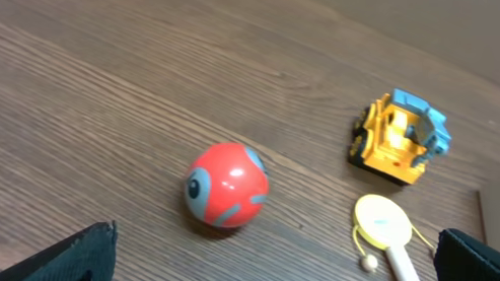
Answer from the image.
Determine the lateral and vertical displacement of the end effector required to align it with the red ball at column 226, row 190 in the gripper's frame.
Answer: Left 33 mm, down 58 mm.
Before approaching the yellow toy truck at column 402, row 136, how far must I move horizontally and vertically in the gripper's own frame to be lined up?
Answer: Right 109 mm, down 67 mm.
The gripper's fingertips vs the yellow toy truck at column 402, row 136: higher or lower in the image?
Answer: Lower.
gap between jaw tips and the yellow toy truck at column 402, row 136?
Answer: 226 mm.
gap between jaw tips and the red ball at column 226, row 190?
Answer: 118 mm.
